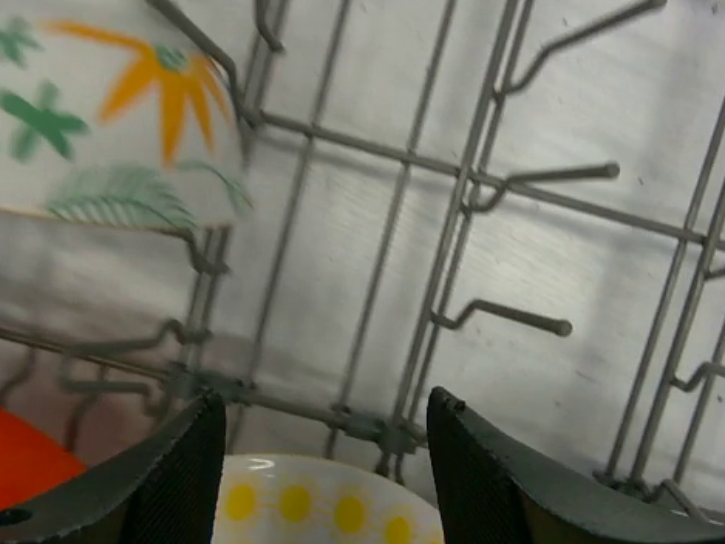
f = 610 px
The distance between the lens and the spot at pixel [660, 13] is 28.1 centimeters.
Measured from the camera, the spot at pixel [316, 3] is 27.3 centimeters away.
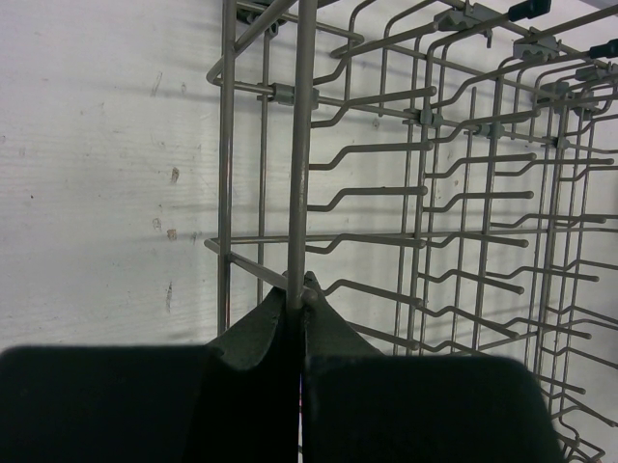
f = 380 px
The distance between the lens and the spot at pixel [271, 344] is 7.9 centimeters.
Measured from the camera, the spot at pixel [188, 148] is 22.8 centimeters away.
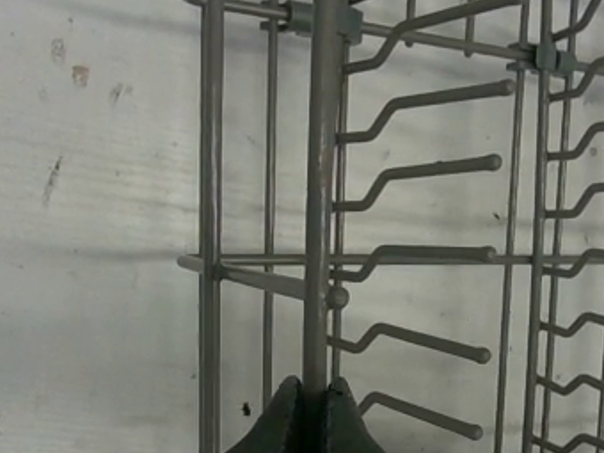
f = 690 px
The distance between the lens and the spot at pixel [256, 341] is 29.4 centimeters.
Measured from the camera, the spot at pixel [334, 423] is 11.3 centimeters away.
